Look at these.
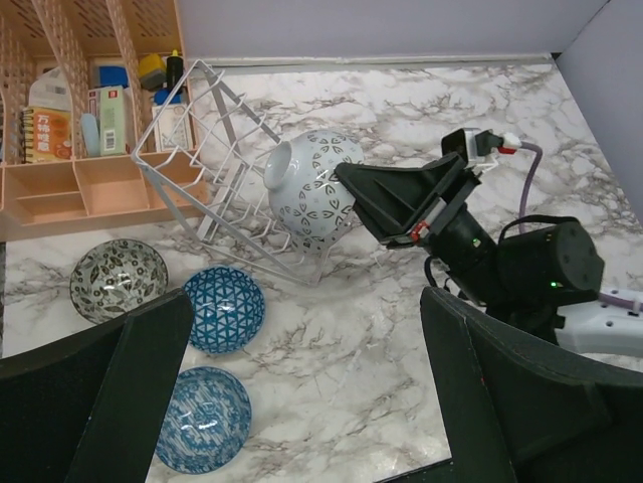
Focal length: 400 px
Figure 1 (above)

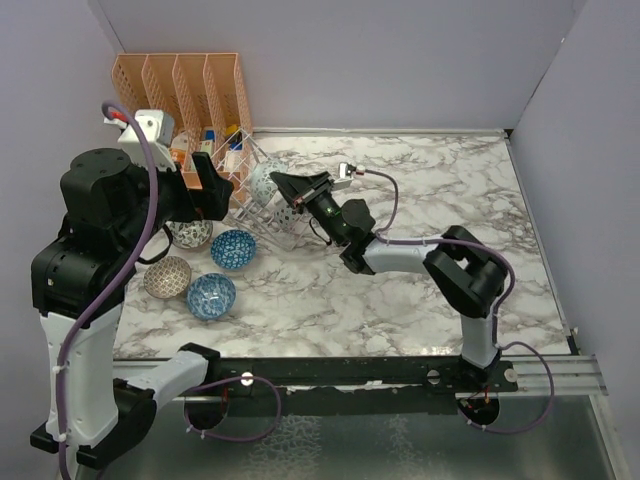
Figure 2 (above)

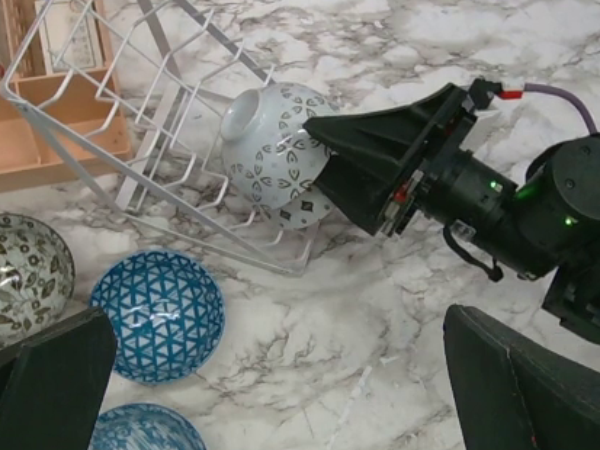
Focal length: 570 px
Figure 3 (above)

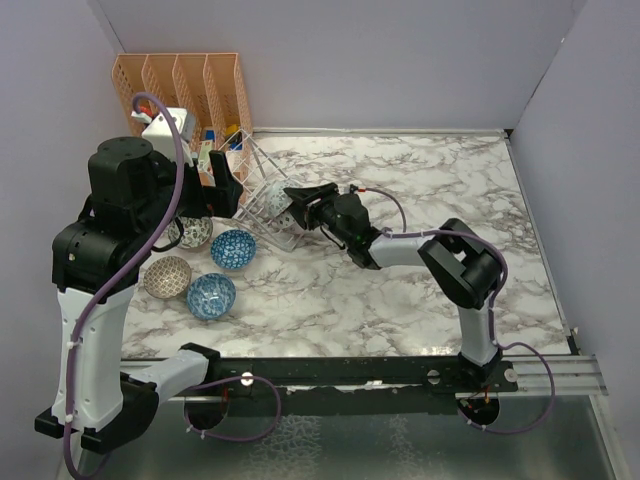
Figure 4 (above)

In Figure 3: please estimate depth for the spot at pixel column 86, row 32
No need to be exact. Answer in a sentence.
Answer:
The picture puts the spot at pixel column 86, row 32 at a depth of 58 cm.
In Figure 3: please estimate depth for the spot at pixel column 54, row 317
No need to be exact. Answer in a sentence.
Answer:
Looking through the camera, the spot at pixel column 54, row 317 is about 52 cm away.
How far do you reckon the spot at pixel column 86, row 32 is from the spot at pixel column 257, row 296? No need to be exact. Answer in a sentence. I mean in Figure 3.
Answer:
The straight-line distance between the spot at pixel column 86, row 32 and the spot at pixel column 257, row 296 is 32 cm.
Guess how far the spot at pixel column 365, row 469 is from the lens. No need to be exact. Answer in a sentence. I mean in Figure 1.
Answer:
From the lens, the spot at pixel column 365, row 469 is about 53 cm away.
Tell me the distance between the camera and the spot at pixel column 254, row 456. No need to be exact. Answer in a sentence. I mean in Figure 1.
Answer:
The distance from the camera to the spot at pixel column 254, row 456 is 51 cm.
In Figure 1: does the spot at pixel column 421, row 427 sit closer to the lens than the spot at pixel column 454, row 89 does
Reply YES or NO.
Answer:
YES
